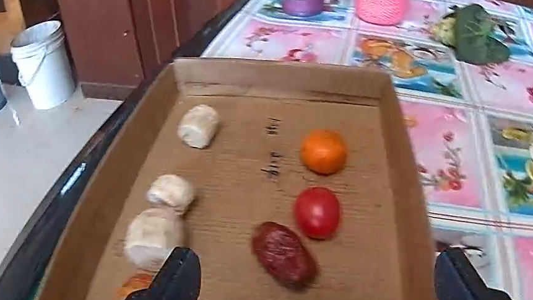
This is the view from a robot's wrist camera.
**how wide the orange seen at x=321, y=150 is (mm)?**
33 mm.

**Grasp planning: width of the red date seen at x=277, y=248 (mm)?**
25 mm.

**Tell me how wide the red tomato seen at x=314, y=209 is. (Unit: mm)**
28 mm.

